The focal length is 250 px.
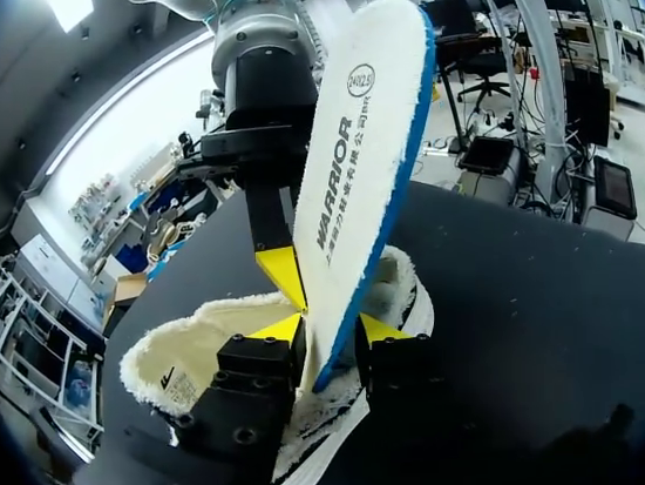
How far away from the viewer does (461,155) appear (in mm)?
1414

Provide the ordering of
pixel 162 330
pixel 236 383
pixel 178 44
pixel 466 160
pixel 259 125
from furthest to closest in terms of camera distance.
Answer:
pixel 178 44, pixel 466 160, pixel 259 125, pixel 162 330, pixel 236 383

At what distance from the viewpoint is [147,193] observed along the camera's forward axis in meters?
3.244

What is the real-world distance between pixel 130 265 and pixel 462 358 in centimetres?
424.7

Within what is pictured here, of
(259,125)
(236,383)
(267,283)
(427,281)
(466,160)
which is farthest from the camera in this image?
(466,160)

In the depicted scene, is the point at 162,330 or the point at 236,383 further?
the point at 162,330

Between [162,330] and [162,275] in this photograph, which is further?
[162,275]

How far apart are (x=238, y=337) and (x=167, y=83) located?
4.874 m

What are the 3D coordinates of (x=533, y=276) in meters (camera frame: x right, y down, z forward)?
(0.154, 0.028, 0.133)

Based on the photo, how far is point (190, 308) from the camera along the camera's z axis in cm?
32.7

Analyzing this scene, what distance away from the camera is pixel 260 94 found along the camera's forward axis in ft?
0.435

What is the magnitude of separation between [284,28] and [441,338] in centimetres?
26.5

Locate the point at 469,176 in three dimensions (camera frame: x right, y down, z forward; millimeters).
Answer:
(580, -252, 829)

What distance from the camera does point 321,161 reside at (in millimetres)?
96

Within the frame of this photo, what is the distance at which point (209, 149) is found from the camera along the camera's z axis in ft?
0.426

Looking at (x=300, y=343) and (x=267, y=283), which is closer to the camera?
(x=300, y=343)

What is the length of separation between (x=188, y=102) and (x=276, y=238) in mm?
4720

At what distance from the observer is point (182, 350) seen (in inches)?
4.12

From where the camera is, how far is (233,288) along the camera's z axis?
30.6cm

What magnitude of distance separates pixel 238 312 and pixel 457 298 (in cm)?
14.9

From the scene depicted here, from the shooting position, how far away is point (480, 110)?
5.356 ft

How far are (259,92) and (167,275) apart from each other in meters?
0.480

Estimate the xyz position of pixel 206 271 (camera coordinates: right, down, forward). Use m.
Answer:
(-0.189, 0.050, 0.374)
